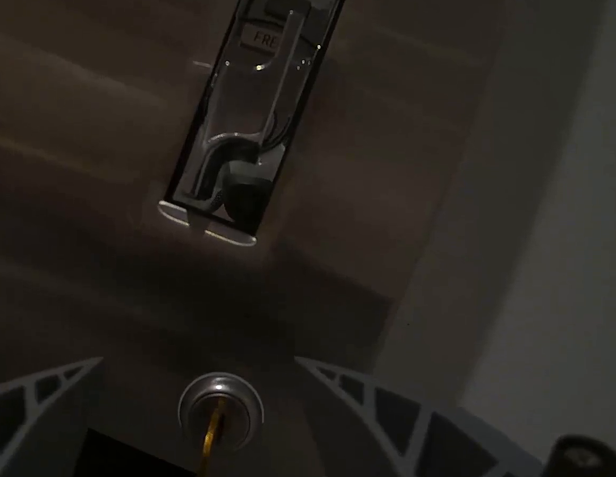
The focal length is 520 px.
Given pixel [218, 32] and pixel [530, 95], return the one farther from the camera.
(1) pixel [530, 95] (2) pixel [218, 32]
1
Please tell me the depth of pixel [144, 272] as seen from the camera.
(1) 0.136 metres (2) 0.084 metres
1
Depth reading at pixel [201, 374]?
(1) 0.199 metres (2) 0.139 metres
2
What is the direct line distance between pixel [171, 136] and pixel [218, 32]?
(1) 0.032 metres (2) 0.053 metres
1
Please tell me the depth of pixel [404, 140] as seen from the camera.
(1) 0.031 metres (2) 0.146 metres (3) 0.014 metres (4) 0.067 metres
2
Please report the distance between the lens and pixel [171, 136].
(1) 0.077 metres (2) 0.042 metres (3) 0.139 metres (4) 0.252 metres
3
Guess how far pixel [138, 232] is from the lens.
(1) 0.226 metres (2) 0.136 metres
2
